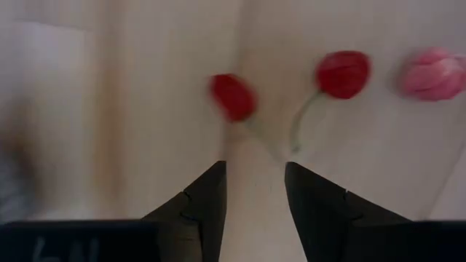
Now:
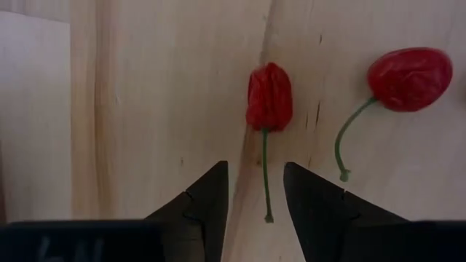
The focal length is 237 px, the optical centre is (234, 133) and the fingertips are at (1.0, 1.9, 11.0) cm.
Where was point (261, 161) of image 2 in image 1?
[239, 145]
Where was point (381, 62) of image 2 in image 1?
[323, 62]
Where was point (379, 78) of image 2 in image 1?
[322, 74]
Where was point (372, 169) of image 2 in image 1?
[323, 146]
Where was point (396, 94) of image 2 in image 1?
[335, 86]
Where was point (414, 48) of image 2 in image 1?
[344, 51]
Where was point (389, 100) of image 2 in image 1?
[331, 91]
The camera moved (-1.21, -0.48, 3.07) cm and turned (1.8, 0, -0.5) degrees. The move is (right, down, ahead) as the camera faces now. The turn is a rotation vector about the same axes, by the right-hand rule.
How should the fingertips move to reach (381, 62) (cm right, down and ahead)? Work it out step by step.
In image 1: (323, 62)
Lens distortion: small
Corrected for the turn = (323, 62) rotated by (-1.8, 0, 0.5) degrees = (323, 71)
Shift in x = 323 − 381 = -58 px
Pixels from centre = 323 − 234 = 89 px
Depth = (focal length × move right − pixels from centre × move ahead) ÷ shift = (237 × (-1.21) − 89 × 3.07) ÷ (-58) = (-286.77 − 273.23) ÷ (-58) = -560 ÷ (-58) = 9.7 cm
Right of the camera = (x − centre x) × depth ÷ focal length = (381 − 234) × 9.7 ÷ 237 = 6.0 cm
Down from the camera = (y − centre y) × depth ÷ focal length = (62 − 133) × 9.7 ÷ 237 = -2.9 cm
Offset = (right, down, depth) − fingertips = (6.0, -2.9, 9.7) − (1.0, 1.9, 11.0) = (5.0, -4.8, -1.3) cm
Between the fingers? no
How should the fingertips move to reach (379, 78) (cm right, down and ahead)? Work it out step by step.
In image 1: (322, 74)
Lens distortion: small
Corrected for the turn = (322, 74) rotated by (-1.8, 0, 0.5) degrees = (322, 83)
Shift in x = 322 − 379 = -57 px
Pixels from centre = 322 − 234 = 88 px
Depth = (focal length × move right − pixels from centre × move ahead) ÷ shift = (237 × (-1.21) − 88 × 3.07) ÷ (-57) = (-286.77 − 270.16) ÷ (-57) = -556.93 ÷ (-57) = 9.8 cm
Right of the camera = (x − centre x) × depth ÷ focal length = (379 − 234) × 9.8 ÷ 237 = 6.0 cm
Down from the camera = (y − centre y) × depth ÷ focal length = (78 − 133) × 9.8 ÷ 237 = -2.3 cm
Offset = (right, down, depth) − fingertips = (6.0, -2.3, 9.8) − (1.0, 1.9, 11.0) = (5.0, -4.2, -1.2) cm
Between the fingers? no
